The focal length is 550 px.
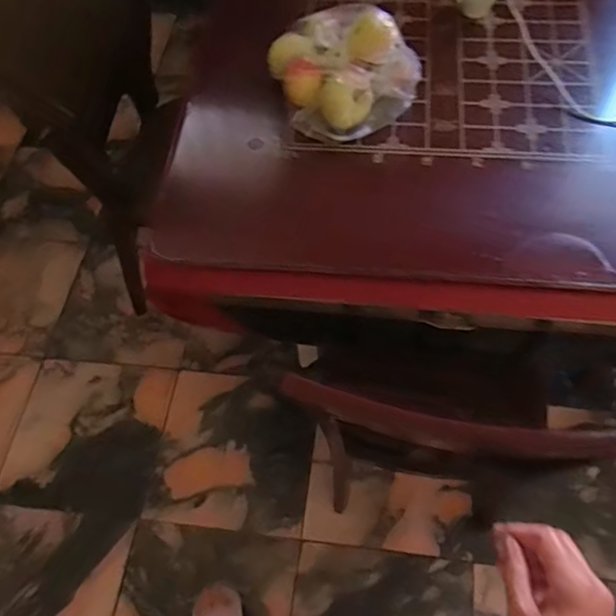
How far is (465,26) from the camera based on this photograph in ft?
3.674

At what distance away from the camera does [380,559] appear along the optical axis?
1.334m

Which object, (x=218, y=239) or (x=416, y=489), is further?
(x=416, y=489)

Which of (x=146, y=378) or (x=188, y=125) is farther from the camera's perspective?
(x=146, y=378)

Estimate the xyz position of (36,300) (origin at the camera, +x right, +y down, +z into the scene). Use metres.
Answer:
(-0.926, -0.024, 1.904)

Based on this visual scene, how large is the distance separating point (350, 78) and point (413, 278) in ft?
1.146

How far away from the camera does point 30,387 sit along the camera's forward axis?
166.6 centimetres

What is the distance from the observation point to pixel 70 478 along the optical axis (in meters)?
1.542

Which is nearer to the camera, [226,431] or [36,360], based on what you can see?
[226,431]

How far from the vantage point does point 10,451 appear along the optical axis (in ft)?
5.177

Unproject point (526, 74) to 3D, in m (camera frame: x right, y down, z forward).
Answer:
(0.400, -0.427, 1.008)

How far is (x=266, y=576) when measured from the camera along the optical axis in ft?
4.361

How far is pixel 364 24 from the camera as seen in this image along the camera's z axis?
916mm

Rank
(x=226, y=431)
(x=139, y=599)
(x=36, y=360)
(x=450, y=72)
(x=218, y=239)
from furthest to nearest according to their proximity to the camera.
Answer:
(x=36, y=360), (x=226, y=431), (x=139, y=599), (x=450, y=72), (x=218, y=239)

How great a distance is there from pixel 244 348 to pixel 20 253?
103.3 cm

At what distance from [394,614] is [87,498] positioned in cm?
85.6

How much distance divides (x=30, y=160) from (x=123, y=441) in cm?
139.6

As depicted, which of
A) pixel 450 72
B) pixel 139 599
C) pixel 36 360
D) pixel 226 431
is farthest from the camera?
pixel 36 360

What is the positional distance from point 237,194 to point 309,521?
34.87 inches

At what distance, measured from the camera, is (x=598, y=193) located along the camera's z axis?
0.860m

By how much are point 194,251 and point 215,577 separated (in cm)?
86.3

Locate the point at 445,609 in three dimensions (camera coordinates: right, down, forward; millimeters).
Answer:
(321, 703, 1259)

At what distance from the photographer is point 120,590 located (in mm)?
1357
